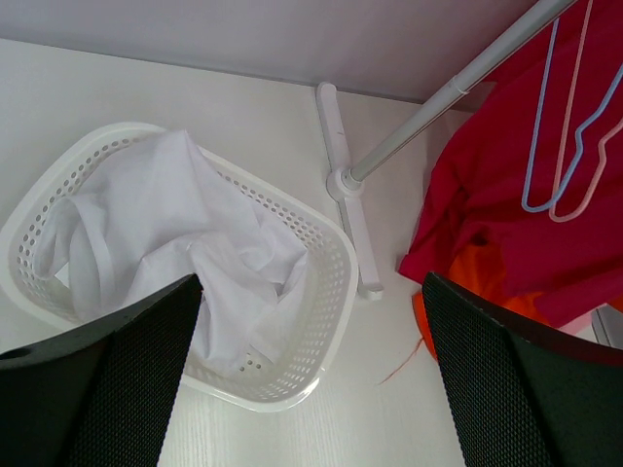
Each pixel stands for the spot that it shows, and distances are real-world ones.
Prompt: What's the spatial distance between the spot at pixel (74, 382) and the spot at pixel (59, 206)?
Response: Somewhere around 41 centimetres.

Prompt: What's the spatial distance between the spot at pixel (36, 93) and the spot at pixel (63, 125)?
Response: Somewhere around 6 centimetres.

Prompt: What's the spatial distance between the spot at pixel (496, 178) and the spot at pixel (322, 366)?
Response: Somewhere around 39 centimetres.

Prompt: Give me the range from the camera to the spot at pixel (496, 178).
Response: Around 57 centimetres.

